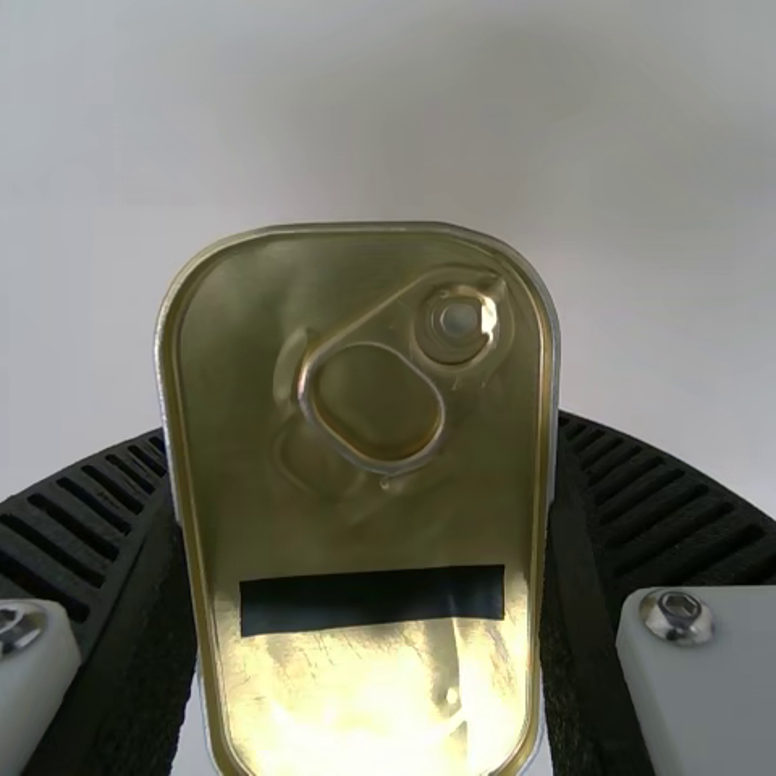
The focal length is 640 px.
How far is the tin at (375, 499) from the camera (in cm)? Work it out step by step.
Actual size ≈ 5.3 cm
Edge pixels: (173, 499), (552, 499)
Size in pixels = 552 - 173 = 379 px
Distance = focal length * actual size / size in pixels = 640 * 5.3 / 379 = 8.9 cm
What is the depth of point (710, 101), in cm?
19.9
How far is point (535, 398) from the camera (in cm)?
8.9
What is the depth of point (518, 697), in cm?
9.5
